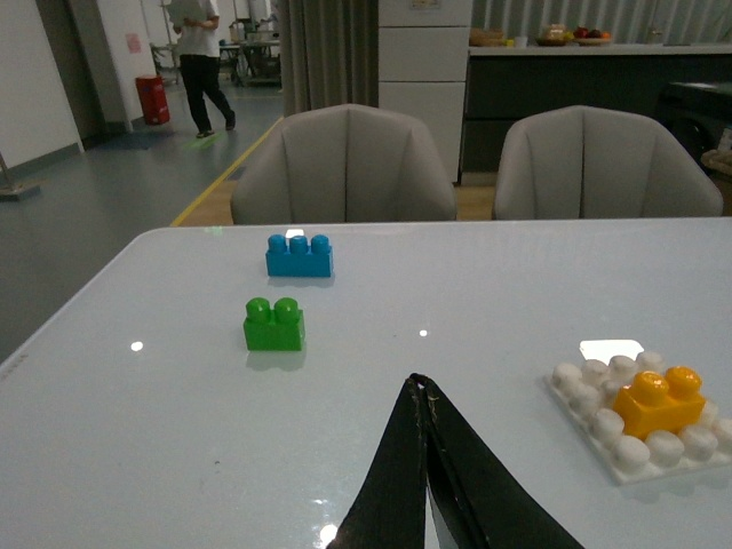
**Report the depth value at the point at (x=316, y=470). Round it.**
The depth is 0.39 m.

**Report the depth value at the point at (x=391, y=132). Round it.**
The depth is 1.01 m.

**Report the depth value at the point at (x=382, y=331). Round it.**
The depth is 0.57 m.

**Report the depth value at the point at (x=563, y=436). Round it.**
The depth is 0.41 m.

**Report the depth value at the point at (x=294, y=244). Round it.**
The depth is 0.67 m.

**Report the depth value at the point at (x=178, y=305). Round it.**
The depth is 0.64 m.

